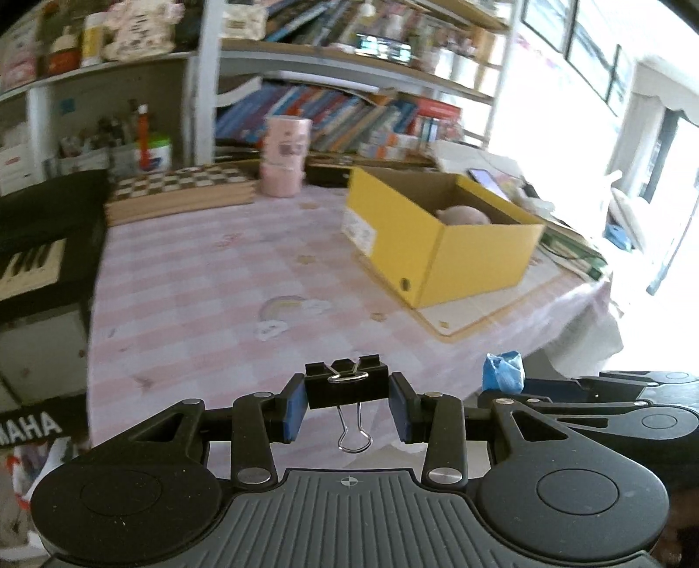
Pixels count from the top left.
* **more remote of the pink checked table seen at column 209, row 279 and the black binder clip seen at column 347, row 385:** pink checked table
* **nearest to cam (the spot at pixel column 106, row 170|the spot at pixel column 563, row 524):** spot at pixel column 563, row 524
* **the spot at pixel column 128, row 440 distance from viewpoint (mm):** 63
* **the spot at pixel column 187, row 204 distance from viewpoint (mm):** 516
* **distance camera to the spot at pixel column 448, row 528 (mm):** 45
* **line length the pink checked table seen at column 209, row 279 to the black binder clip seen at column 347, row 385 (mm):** 310
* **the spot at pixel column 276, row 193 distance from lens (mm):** 624
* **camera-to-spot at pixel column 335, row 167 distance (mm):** 697
